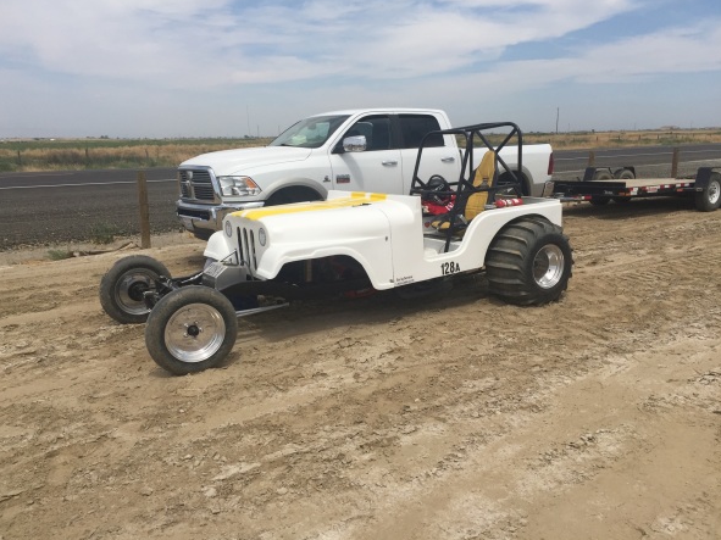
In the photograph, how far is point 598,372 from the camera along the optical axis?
4.45 m

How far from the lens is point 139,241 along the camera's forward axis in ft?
34.7

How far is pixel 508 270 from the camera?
5.93m

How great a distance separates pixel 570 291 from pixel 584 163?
76.1ft

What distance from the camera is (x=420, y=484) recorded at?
314cm

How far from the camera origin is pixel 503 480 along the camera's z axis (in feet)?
10.4

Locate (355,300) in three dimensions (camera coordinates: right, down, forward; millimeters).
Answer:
(-51, 323, 6531)

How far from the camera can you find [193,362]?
15.0 feet

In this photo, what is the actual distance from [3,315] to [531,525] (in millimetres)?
5801

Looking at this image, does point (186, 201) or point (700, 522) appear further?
point (186, 201)

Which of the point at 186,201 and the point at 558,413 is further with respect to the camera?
the point at 186,201

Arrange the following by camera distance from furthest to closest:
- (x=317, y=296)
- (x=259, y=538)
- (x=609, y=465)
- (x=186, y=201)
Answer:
(x=186, y=201) → (x=317, y=296) → (x=609, y=465) → (x=259, y=538)

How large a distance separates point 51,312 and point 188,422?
3.40 m

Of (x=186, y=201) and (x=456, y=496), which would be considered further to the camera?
(x=186, y=201)

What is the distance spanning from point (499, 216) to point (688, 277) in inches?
105

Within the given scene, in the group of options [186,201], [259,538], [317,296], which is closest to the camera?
[259,538]

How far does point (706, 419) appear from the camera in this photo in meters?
3.73

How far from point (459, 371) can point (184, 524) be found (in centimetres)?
232

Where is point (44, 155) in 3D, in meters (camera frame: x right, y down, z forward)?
(-23.19, -8.42, 45.22)

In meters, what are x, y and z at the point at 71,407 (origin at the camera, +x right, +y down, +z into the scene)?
(-1.95, 0.93, 4.15)

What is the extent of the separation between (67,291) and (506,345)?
5166 millimetres

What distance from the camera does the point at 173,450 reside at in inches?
139

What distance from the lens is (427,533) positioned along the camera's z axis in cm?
279
